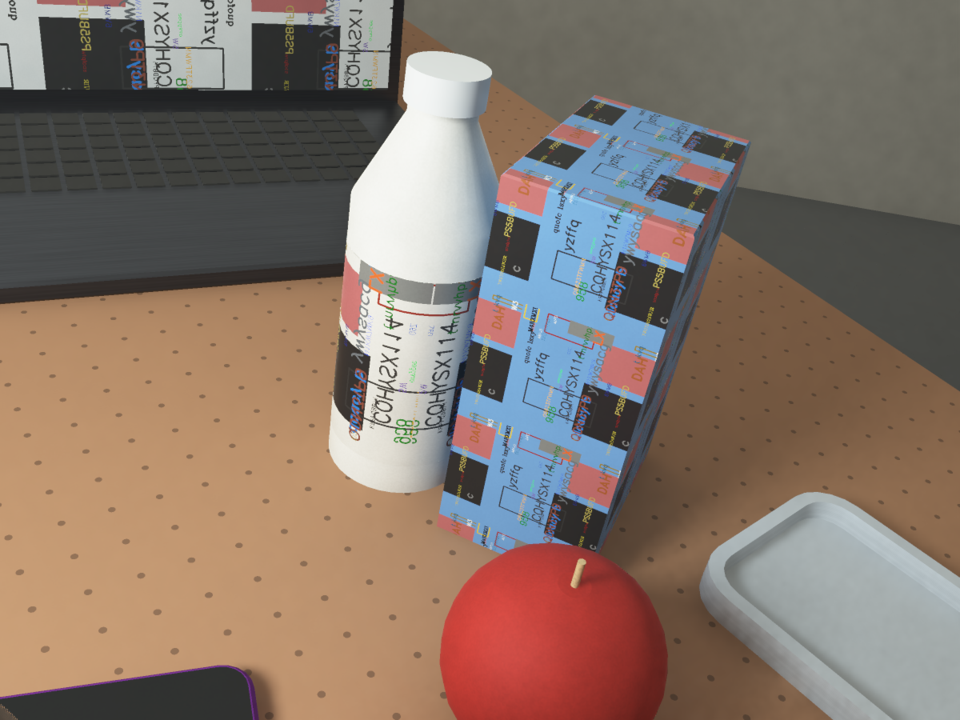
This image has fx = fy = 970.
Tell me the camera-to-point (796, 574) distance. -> It's roughly 16.0 inches from the lens.
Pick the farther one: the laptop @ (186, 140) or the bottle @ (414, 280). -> The laptop.
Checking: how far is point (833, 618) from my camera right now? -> 15.3 inches or so.
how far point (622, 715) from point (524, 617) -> roughly 1.6 inches
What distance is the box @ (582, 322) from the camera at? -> Estimated at 12.8 inches.
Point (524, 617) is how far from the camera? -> Roughly 11.3 inches from the viewpoint.
